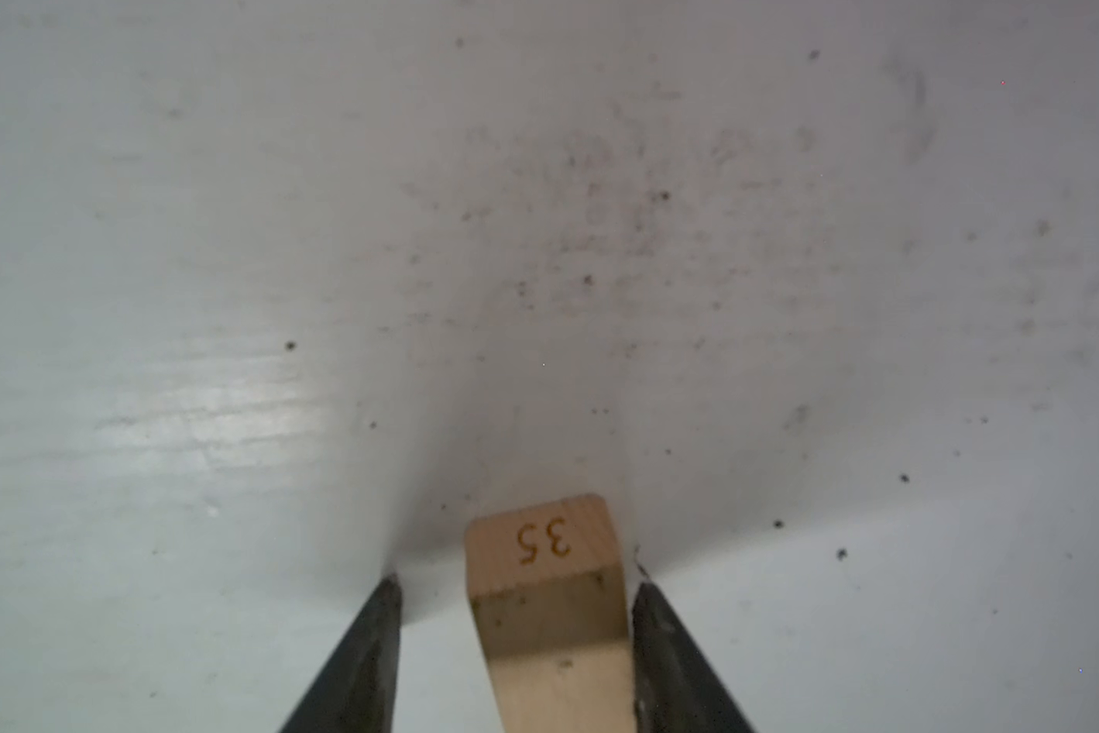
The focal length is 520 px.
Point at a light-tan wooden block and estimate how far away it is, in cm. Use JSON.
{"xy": [547, 593], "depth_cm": 7.5}
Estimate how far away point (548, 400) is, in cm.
8.1
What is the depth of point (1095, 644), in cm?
12.7
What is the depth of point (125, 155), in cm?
6.1
